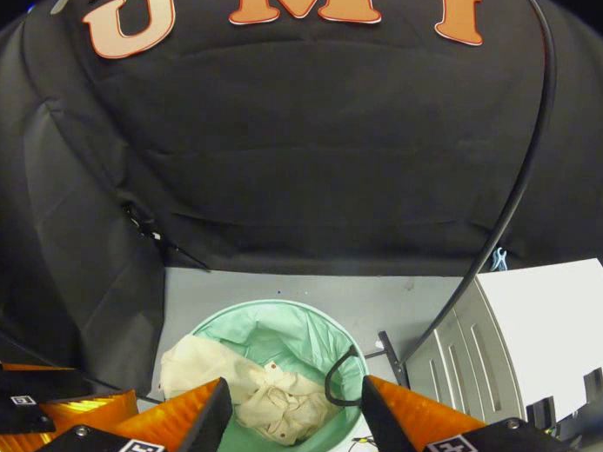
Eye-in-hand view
[request] Distance of the clothes located at (256, 388) from camera < 0.3 metres?
1) No
2) Yes
[reply] 1) No
[request] Distance of the spot at (414, 232) from camera < 0.52 metres?
1) Yes
2) No
[reply] 2) No
[request] Distance of the spot at (191, 264) from camera < 0.7 metres?
1) Yes
2) No
[reply] 2) No
